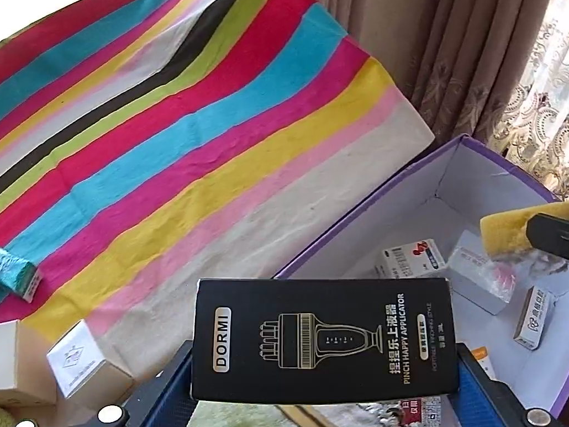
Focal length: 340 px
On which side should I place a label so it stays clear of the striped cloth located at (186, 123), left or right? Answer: Right.
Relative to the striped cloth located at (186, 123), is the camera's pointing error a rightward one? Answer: Yes.
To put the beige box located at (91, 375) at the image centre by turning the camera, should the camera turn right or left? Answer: Left.
